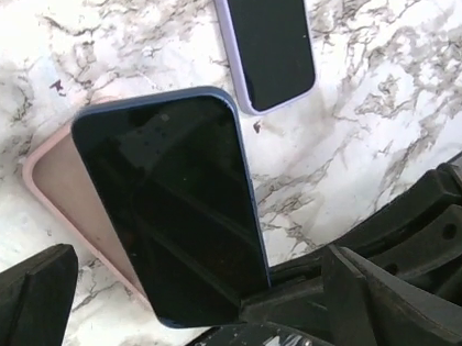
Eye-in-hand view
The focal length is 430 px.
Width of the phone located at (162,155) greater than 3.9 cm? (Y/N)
Y
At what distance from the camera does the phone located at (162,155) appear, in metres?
Estimated at 0.184 m.
